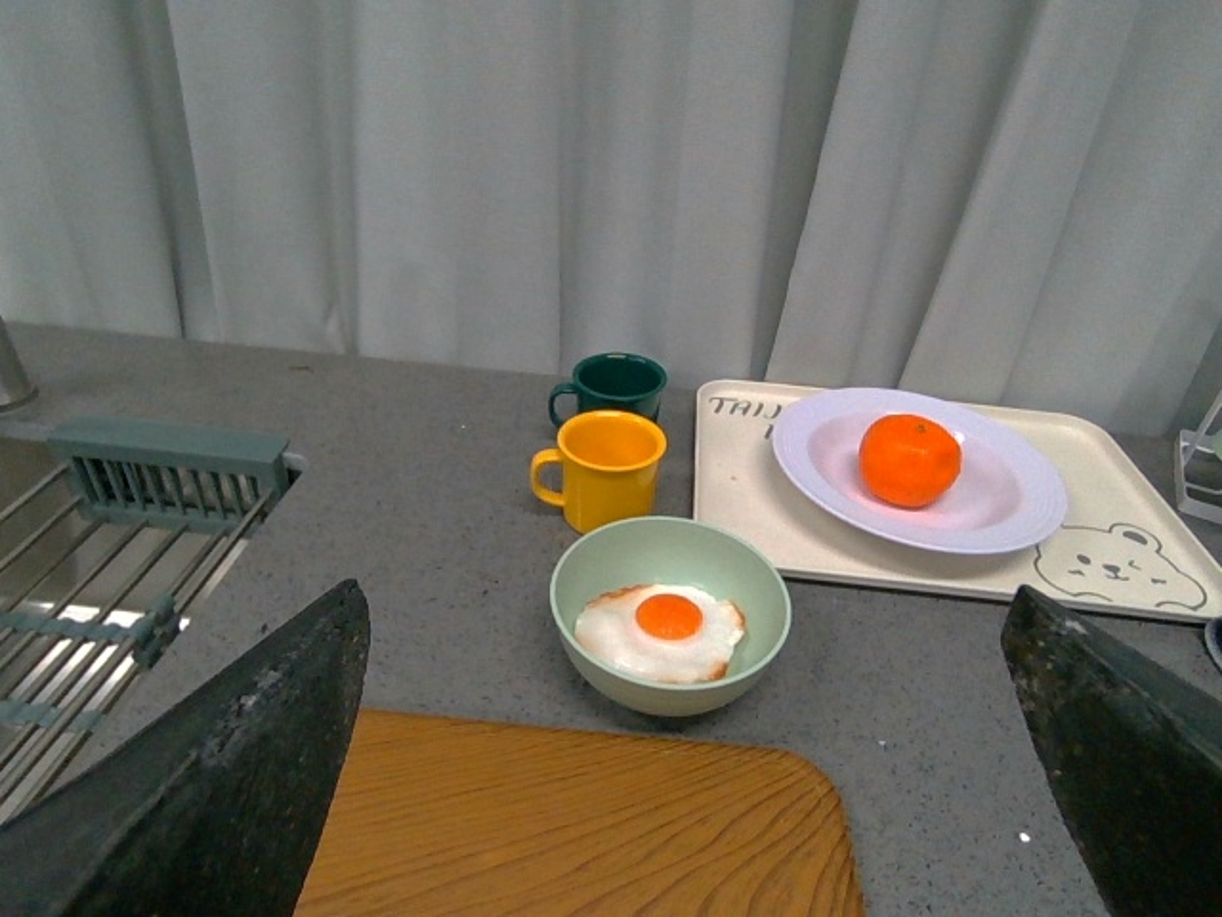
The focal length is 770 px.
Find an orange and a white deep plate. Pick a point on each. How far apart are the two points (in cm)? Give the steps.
Orange: pixel (909, 459), depth ~ 56.5 cm
White deep plate: pixel (1007, 501), depth ~ 60.9 cm
Difference across the image ~ 10.2 cm
Depth difference = 60.9 - 56.5 = 4.4 cm
Total distance = sqrt(difference across the image**2 + depth difference**2) = sqrt(10.2**2 + 4.4**2) = 11.1 cm
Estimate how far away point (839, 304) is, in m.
0.691
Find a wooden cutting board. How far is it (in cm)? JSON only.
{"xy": [461, 816], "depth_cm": 35.7}
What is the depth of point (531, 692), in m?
0.434
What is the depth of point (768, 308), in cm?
71.8
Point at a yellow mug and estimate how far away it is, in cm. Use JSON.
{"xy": [625, 440], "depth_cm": 57.0}
